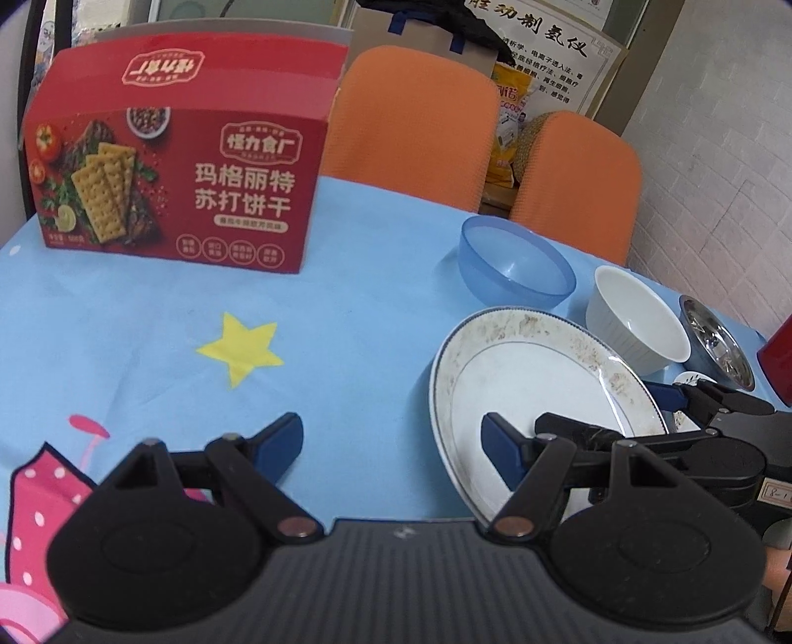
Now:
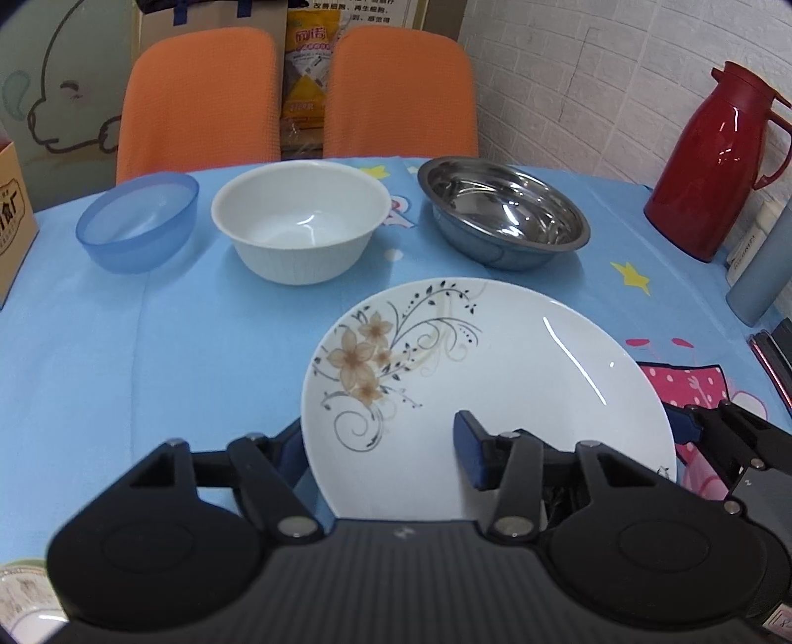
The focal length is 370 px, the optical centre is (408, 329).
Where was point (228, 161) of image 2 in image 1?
[429, 193]
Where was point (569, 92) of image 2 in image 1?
[714, 230]
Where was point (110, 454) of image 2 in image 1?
hidden
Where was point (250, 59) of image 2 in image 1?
[477, 106]
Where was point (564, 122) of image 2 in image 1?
[703, 255]
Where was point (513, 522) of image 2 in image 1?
on the gripper
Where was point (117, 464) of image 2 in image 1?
hidden
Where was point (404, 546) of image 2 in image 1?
on the gripper
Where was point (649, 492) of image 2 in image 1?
on the gripper
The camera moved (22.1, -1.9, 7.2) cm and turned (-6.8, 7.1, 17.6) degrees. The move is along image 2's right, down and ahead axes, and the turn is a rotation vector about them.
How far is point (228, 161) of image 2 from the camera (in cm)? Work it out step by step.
Match in image 1: (429, 193)
Lens distortion: too large to triangulate
Estimated depth ≈ 63.6 cm
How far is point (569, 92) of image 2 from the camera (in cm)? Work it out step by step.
Match in image 1: (714, 230)
Lens distortion: too large to triangulate
Estimated depth ≈ 65.8 cm
